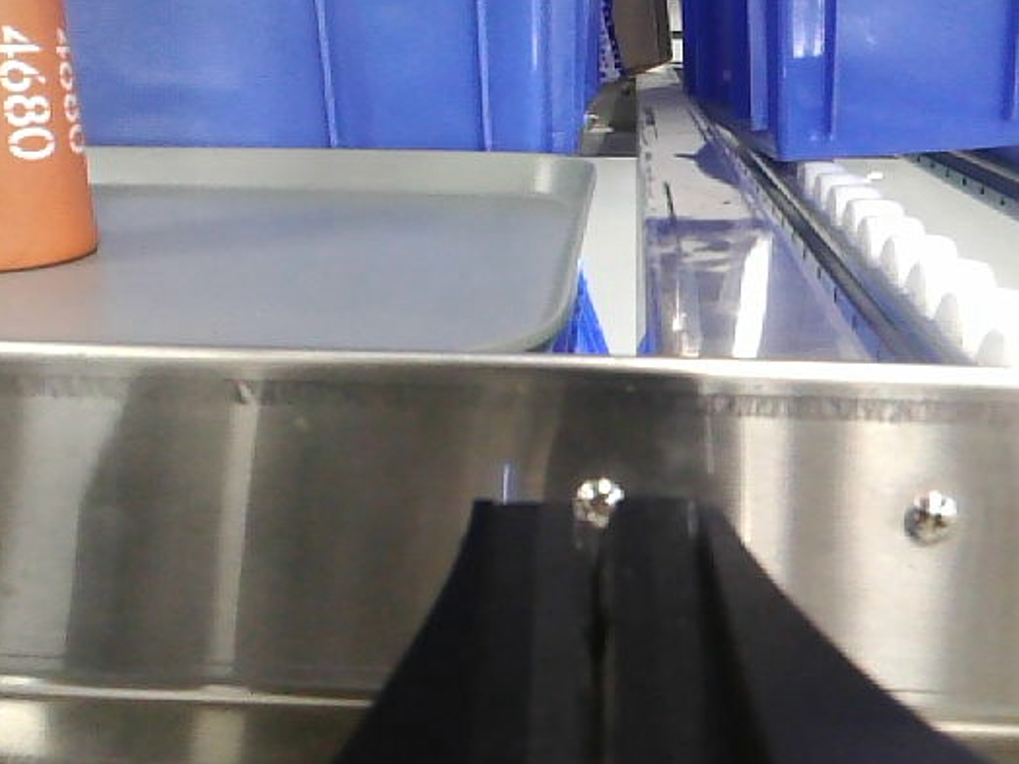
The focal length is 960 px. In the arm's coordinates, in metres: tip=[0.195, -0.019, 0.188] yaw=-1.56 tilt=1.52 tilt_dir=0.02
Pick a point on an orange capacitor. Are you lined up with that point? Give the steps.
Orange capacitor: at (20, 119)
Where the gripper would land, going straight down: (583, 540)
Offset right in the picture ≈ -0.154 m
Offset up in the picture ≈ 0.170 m
Picture right, in the arm's axes = (cos(yaw), sin(yaw)) = (cos(-1.56), sin(-1.56)) = (0.011, -1.000)
Picture up, in the arm's axes = (-sin(yaw), cos(yaw)) = (1.000, 0.011)
Move = offset right × picture right + offset up × picture up = -0.154 × (0.011, -1.000) + 0.170 × (1.000, 0.011) = (0.168, 0.156) m
Goal = tip + move = (0.195, -0.019) + (0.168, 0.156) = (0.363, 0.137) m
Distance to move = √(0.168² + 0.156²) = 0.229 m
Lined up (within 0.02 m)? 0.229 ≥ 0.02, so no
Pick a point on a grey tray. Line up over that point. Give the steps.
Grey tray: at (351, 257)
Where the gripper would land, going straight down: (583, 540)
Offset right in the picture ≈ -0.076 m
Offset up in the picture ≈ 0.198 m
Picture right, in the arm's axes = (cos(yaw), sin(yaw)) = (cos(-1.56), sin(-1.56)) = (0.011, -1.000)
Picture up, in the arm's axes = (-sin(yaw), cos(yaw)) = (1.000, 0.011)
Move = offset right × picture right + offset up × picture up = -0.076 × (0.011, -1.000) + 0.198 × (1.000, 0.011) = (0.197, 0.078) m
Goal = tip + move = (0.195, -0.019) + (0.197, 0.078) = (0.392, 0.059) m
Distance to move = √(0.197² + 0.078²) = 0.212 m
Lined up before the move (within 0.02 m)? 0.212 ≥ 0.02, so no
